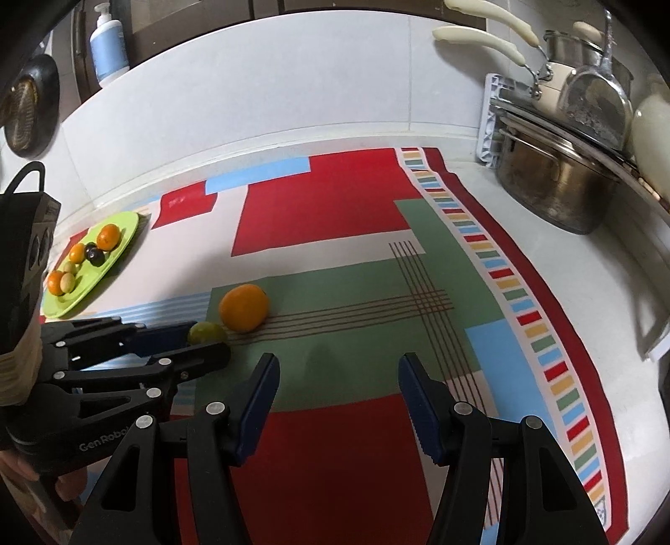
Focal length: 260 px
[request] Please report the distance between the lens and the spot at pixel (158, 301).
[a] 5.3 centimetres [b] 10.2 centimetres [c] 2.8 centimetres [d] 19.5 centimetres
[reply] d
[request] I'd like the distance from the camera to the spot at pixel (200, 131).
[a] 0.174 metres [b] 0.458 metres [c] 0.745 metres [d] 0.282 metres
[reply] d
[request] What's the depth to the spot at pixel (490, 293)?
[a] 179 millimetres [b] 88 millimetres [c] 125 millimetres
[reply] a
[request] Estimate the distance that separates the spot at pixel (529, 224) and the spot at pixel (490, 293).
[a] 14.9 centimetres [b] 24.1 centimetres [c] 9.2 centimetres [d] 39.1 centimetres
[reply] a
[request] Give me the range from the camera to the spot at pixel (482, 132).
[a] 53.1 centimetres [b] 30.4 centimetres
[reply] b
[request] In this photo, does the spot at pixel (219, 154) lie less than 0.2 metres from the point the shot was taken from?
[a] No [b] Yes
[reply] a
